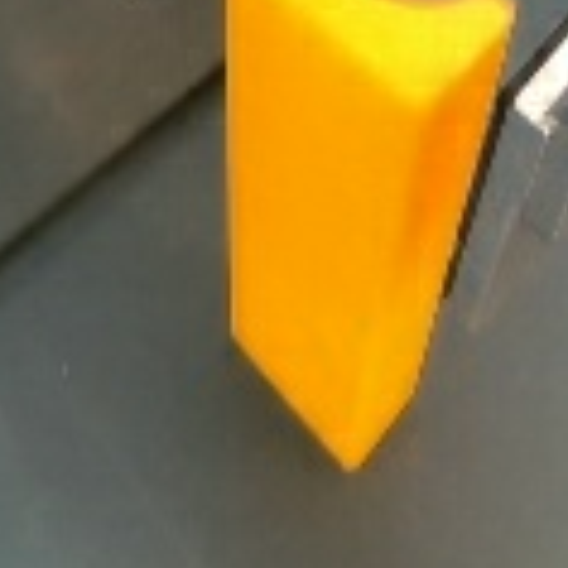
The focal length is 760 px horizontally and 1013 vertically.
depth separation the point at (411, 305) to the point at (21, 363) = 0.044 m
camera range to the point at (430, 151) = 0.131 m
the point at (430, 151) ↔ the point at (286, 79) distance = 0.030 m
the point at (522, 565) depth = 0.193 m
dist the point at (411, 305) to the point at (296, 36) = 0.056 m
